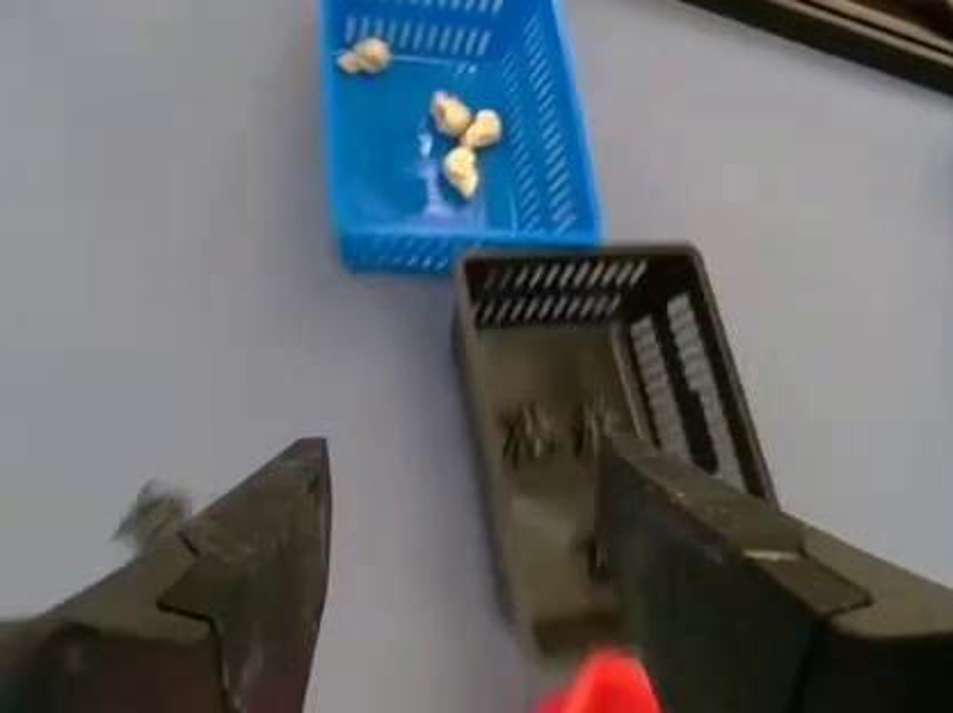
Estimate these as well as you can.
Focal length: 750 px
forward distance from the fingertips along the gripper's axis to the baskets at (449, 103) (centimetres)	30.3
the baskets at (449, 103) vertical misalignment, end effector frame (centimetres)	4.1 up
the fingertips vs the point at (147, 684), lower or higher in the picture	higher
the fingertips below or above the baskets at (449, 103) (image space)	below
